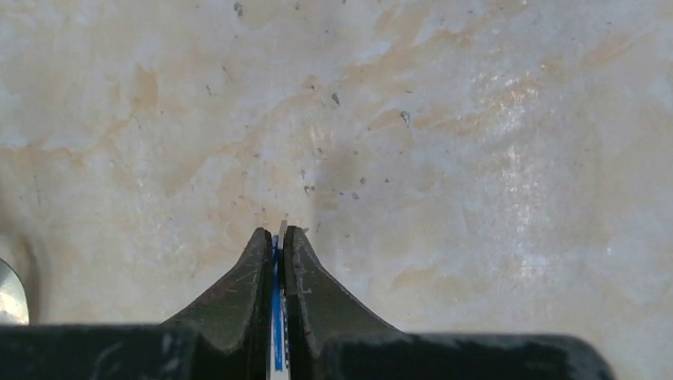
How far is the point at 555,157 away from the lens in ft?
0.617

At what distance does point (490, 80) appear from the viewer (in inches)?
7.28

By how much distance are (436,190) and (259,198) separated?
78mm

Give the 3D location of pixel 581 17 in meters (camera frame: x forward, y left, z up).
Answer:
(0.176, -0.091, 0.065)

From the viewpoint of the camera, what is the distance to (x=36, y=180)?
0.221 m

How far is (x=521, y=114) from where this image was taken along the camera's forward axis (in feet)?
0.610

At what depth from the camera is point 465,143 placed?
191 mm

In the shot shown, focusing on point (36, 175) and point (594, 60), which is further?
point (36, 175)

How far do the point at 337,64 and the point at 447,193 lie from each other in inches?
2.79

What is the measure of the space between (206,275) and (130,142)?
2.90 inches

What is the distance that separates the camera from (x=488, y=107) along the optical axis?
18.7cm

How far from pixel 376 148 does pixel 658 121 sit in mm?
105

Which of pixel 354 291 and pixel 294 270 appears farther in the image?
pixel 354 291

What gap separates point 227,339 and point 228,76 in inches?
5.99

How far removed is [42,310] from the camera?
0.778ft

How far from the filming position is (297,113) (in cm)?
19.7

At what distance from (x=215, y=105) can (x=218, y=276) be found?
82 mm

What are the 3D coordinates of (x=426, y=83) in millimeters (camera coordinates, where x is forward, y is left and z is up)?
(188, -36, 43)

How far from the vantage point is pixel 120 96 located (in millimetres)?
205

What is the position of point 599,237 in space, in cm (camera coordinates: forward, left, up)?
(19.3, -10.5, -1.9)

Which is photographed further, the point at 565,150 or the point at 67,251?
the point at 67,251

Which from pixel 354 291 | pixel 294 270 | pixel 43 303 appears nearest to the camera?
pixel 294 270

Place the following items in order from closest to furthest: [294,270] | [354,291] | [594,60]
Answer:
[294,270]
[594,60]
[354,291]
